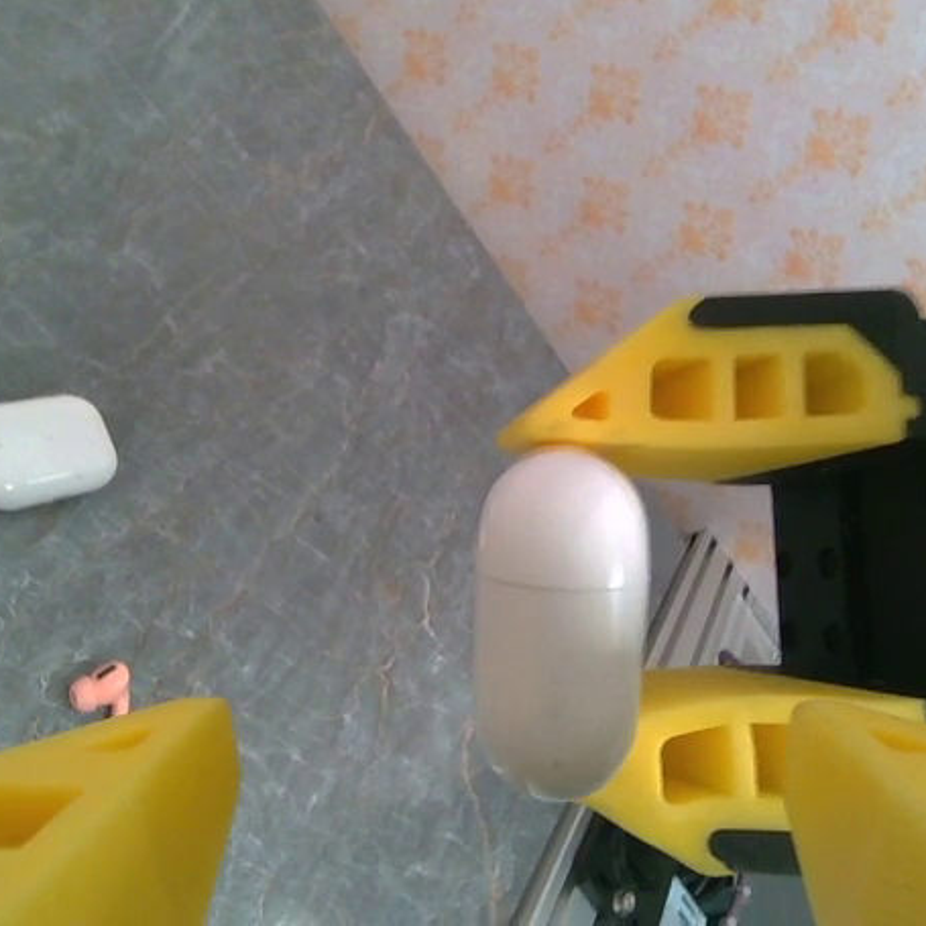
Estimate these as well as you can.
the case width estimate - 2.1 cm
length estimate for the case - 4.2 cm
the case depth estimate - 9.1 cm
